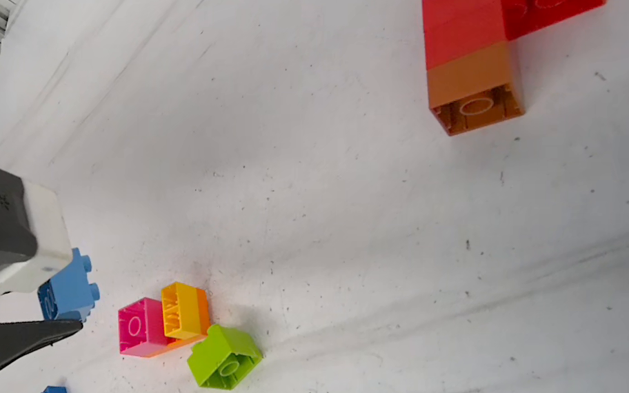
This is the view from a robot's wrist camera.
closer to camera (the spot at pixel (502, 355) vs the spot at pixel (165, 340)) = the spot at pixel (502, 355)
how much farther the spot at pixel (303, 149) is than the spot at pixel (460, 180) = 5.5 cm
estimated depth of the spot at pixel (499, 19) = 24.4 cm
